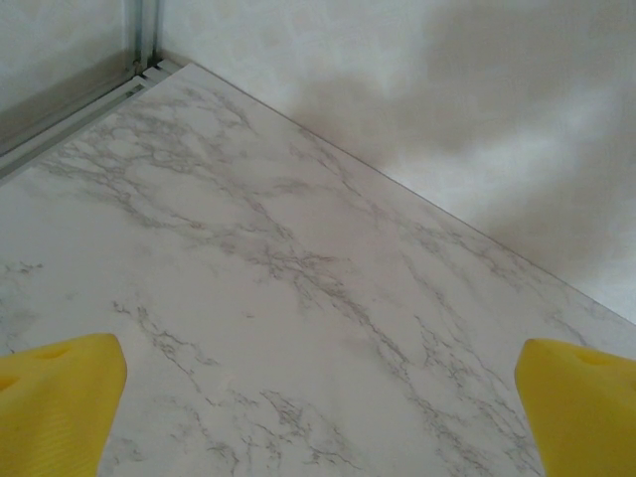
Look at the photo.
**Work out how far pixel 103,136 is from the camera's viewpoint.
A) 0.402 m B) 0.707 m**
A

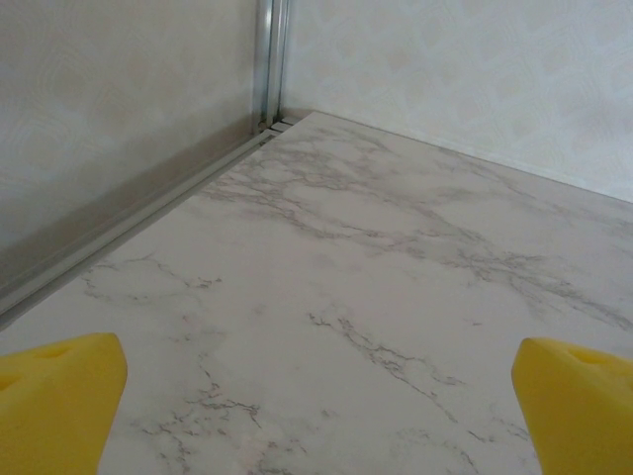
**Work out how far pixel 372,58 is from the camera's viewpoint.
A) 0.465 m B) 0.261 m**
A

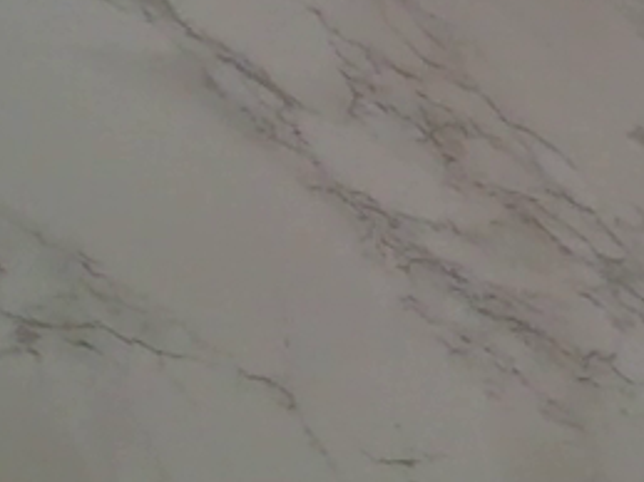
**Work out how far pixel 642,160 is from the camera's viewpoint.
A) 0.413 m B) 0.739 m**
A

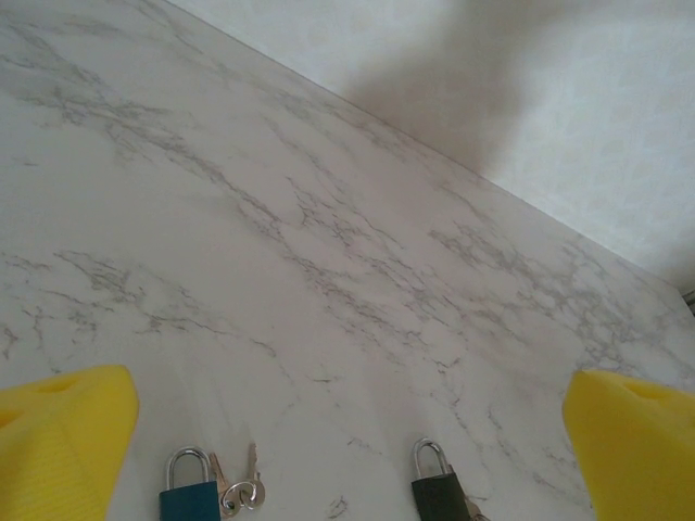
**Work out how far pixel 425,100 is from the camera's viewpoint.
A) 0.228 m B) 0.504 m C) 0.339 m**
B

